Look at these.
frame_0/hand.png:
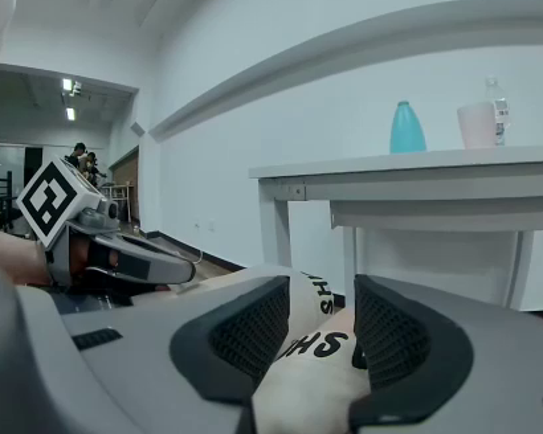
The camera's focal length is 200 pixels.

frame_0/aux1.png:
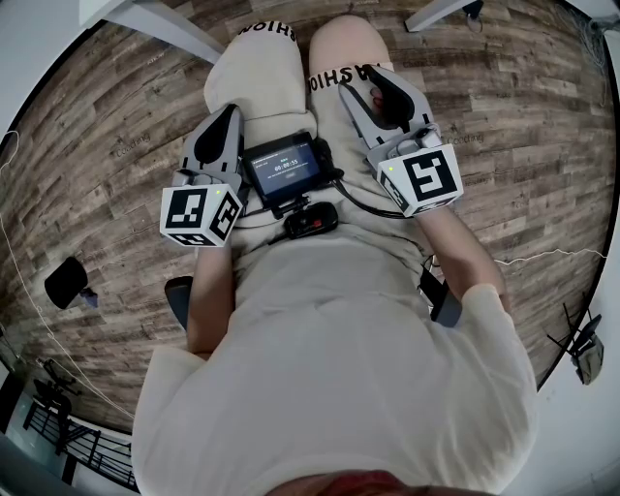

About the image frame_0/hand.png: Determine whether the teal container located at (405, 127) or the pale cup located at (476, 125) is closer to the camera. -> the pale cup
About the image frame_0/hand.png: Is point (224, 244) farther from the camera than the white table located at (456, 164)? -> yes
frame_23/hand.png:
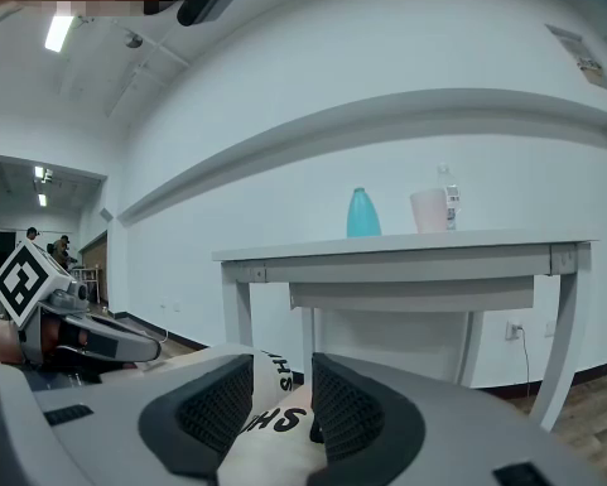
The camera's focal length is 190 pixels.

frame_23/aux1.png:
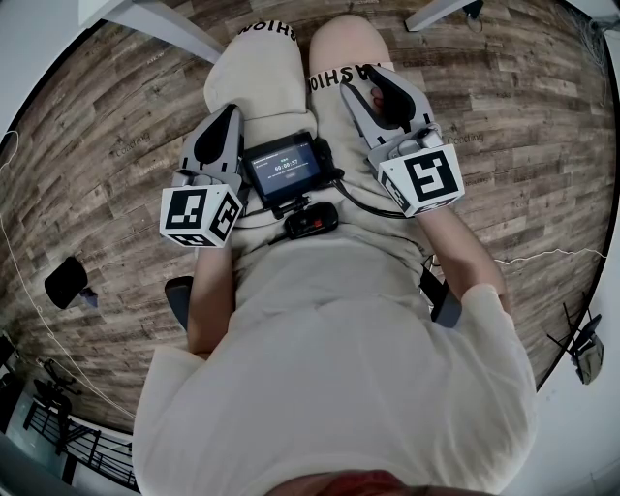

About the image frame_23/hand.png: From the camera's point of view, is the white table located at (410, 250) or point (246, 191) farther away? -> point (246, 191)
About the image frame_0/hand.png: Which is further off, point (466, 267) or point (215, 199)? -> point (215, 199)
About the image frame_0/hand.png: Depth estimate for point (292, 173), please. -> 383 mm
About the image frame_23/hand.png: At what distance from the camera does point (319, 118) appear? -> 949 mm
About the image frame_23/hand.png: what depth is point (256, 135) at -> 1052 mm
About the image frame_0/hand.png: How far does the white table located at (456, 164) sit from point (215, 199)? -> 1749 mm
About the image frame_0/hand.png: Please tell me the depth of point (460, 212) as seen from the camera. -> 250 mm
